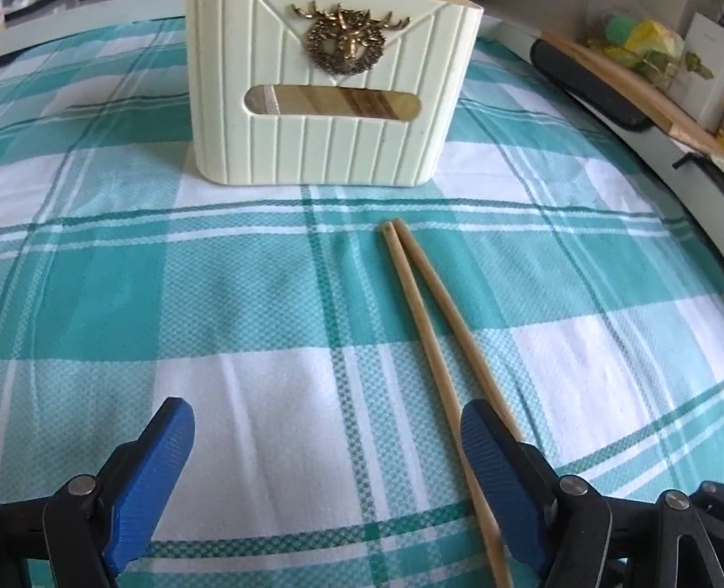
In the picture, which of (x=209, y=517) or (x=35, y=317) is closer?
(x=209, y=517)

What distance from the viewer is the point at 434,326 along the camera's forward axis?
0.174 m

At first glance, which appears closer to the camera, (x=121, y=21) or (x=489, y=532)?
(x=489, y=532)

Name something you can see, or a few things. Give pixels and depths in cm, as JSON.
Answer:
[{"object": "cream holder", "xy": [322, 89], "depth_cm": 18.1}]

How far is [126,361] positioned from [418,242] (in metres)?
0.151

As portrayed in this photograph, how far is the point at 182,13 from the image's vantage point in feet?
1.447

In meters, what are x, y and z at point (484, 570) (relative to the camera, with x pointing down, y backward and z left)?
(0.096, -0.111, -0.046)

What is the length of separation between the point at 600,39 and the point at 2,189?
3.238 feet

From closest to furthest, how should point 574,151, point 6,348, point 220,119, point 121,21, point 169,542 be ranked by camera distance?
point 169,542 → point 6,348 → point 220,119 → point 574,151 → point 121,21

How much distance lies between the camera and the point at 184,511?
0.353ft

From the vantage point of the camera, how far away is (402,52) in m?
0.168

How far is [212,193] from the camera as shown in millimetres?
207

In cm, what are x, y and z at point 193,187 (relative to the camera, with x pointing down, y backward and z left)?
(-6.2, -20.8, 9.5)

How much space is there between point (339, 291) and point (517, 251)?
0.371ft

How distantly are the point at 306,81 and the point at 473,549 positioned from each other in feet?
0.689

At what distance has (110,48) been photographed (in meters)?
0.359

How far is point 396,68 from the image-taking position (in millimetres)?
175

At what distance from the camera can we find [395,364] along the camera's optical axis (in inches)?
6.29
